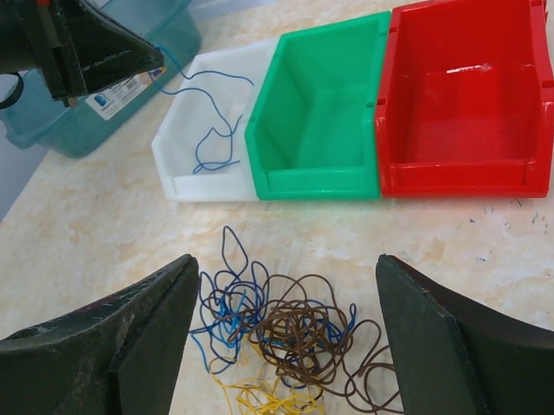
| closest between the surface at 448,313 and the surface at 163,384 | the surface at 448,313 |
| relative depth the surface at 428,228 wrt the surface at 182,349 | 17.9cm |
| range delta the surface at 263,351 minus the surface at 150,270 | -12.7cm |
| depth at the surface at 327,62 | 41.2cm |
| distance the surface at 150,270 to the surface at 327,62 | 30.5cm |
